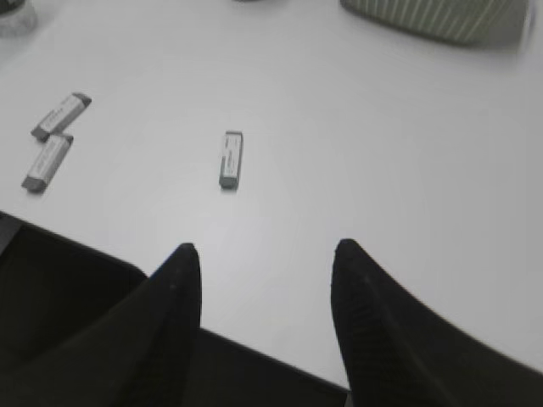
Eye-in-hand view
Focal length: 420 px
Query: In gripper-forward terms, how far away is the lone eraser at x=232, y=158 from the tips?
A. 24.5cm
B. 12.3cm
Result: A
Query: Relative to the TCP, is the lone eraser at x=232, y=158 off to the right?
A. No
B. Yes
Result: A
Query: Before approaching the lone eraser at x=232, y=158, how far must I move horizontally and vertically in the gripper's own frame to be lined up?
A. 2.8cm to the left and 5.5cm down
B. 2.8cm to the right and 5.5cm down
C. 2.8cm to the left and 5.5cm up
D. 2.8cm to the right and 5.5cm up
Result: A
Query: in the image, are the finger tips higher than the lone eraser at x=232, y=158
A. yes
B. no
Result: B
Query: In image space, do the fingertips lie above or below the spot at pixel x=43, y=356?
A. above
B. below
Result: A
